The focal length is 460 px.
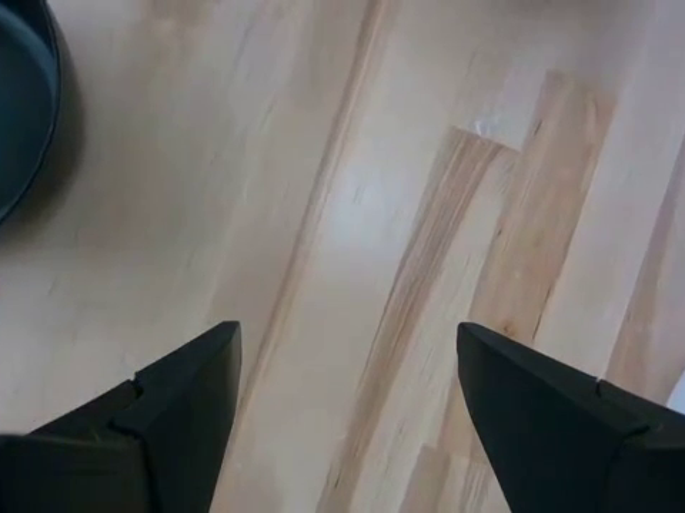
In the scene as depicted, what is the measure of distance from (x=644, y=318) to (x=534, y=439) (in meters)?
0.28

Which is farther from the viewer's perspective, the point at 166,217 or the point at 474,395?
the point at 166,217

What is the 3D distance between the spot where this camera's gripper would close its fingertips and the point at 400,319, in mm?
170

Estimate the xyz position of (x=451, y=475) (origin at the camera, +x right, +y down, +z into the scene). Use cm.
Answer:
(6.4, 13.0, 27.7)

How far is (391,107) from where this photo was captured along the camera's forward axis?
0.28m

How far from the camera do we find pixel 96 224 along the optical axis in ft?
0.81

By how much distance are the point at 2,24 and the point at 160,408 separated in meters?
0.27

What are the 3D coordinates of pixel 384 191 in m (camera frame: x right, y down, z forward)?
(0.024, -0.038, 0.277)

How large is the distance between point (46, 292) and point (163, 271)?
0.211 feet

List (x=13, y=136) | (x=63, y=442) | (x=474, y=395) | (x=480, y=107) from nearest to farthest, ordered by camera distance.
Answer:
(x=63, y=442), (x=474, y=395), (x=13, y=136), (x=480, y=107)

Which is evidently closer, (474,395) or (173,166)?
(474,395)

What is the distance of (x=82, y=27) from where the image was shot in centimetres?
25.1

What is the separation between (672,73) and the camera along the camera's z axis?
1.029 ft

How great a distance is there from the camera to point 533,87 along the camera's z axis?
297mm

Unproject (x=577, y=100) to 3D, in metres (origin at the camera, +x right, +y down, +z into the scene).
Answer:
(0.147, -0.098, 0.302)

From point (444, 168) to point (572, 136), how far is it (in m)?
0.09

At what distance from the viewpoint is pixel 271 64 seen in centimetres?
27.0

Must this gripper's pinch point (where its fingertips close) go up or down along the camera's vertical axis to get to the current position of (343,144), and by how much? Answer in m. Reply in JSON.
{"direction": "up", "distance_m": 0.086}

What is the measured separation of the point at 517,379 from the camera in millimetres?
82

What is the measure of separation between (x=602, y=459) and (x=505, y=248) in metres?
0.24

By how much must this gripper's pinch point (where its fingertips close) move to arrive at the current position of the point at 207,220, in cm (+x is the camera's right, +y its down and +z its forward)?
(-7.9, -4.1, 15.0)

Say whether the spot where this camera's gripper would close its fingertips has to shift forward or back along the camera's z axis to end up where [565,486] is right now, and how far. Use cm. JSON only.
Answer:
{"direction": "back", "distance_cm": 3.9}

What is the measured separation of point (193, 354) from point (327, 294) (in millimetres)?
187

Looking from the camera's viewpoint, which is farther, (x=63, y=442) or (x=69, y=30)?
(x=69, y=30)

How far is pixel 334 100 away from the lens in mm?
275

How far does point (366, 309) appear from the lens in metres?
0.27

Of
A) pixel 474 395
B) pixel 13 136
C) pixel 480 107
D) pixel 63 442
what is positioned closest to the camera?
pixel 63 442
